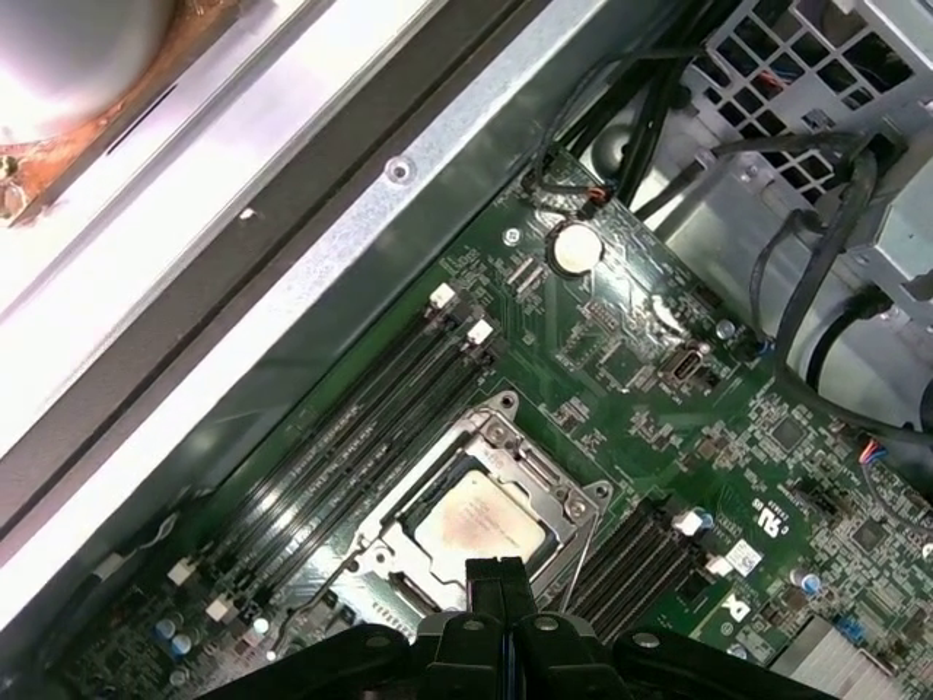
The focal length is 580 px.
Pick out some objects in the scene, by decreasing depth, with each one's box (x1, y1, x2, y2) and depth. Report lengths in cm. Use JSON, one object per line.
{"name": "black cable", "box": [749, 210, 822, 343], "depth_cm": 26.7}
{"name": "black cable", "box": [805, 286, 892, 391], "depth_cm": 25.9}
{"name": "green motherboard", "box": [57, 182, 933, 700], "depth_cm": 25.0}
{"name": "black RAM slot", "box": [570, 500, 701, 643], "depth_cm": 24.3}
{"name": "black RAM slot", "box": [264, 365, 481, 591], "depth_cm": 24.1}
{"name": "silver heatsink", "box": [771, 618, 902, 700], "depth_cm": 24.0}
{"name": "black cable", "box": [860, 461, 933, 538], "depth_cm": 23.9}
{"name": "black RAM slot", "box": [239, 347, 462, 586], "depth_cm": 23.9}
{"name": "silver CPU processor", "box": [354, 391, 612, 610], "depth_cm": 23.6}
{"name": "black cable", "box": [636, 133, 864, 220], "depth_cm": 21.2}
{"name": "black cable", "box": [528, 48, 703, 195], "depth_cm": 20.2}
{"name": "black cable", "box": [774, 150, 933, 446], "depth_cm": 17.8}

